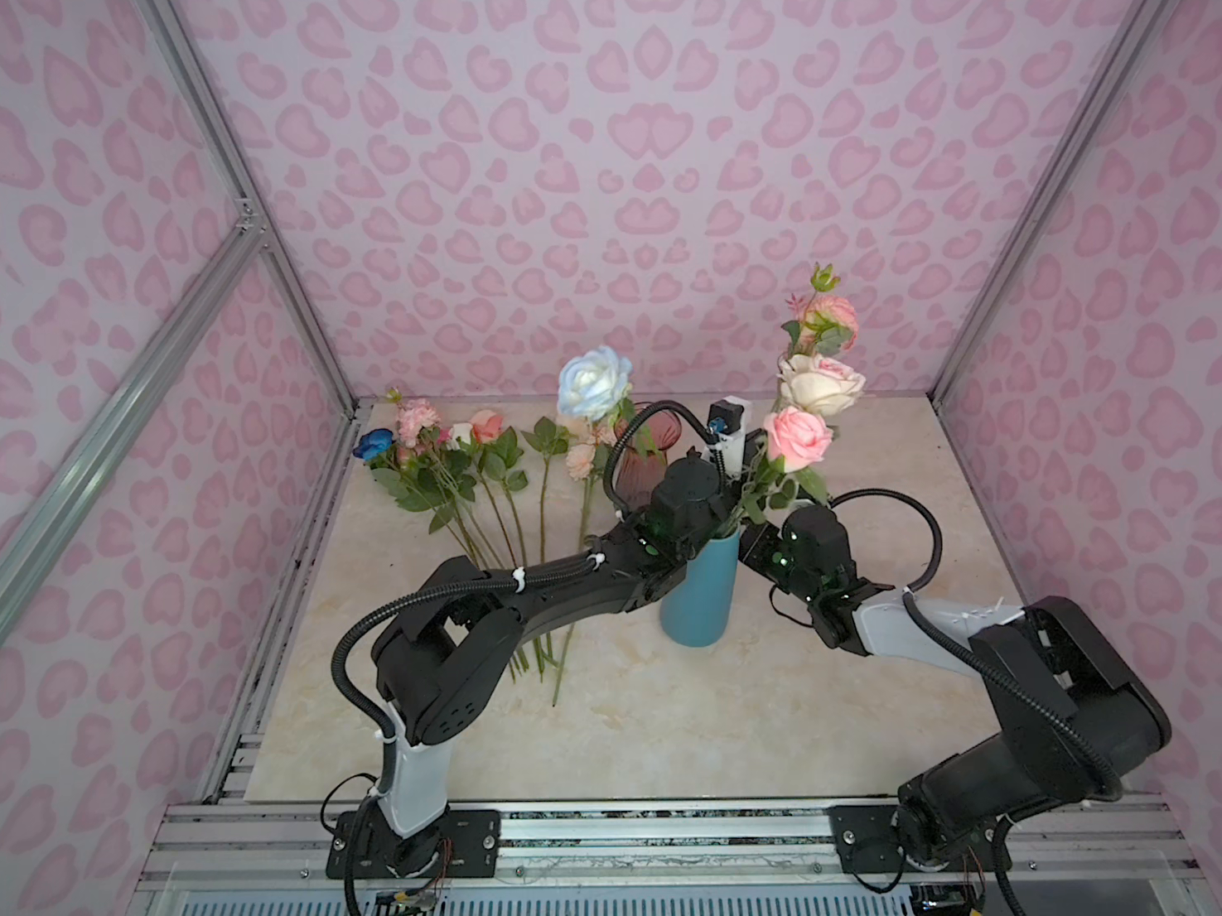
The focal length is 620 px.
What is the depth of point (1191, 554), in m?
0.75
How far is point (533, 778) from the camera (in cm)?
80.4
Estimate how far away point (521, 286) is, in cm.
107.6
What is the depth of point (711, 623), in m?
0.91
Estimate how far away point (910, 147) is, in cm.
90.4
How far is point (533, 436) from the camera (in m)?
1.13
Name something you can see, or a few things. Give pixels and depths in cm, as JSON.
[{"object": "dark blue small flower", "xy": [376, 443], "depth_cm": 107.3}, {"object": "pink peony flower stem", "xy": [415, 416], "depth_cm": 104.8}]
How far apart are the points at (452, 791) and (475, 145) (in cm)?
89.0
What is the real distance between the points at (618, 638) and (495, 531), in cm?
27.2
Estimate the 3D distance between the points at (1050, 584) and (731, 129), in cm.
85.2
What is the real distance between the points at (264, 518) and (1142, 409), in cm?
128.2
